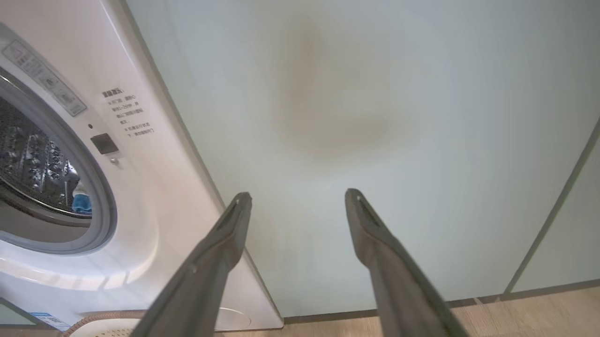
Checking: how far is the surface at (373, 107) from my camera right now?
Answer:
Approximately 21.1 cm
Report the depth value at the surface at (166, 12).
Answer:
Approximately 16.7 cm
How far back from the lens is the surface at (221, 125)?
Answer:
Approximately 22.0 cm
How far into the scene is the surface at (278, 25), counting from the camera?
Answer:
Approximately 17.3 cm
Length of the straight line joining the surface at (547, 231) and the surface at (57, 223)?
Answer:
Approximately 81.6 cm
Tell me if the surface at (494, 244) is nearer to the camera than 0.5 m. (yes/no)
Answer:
Yes
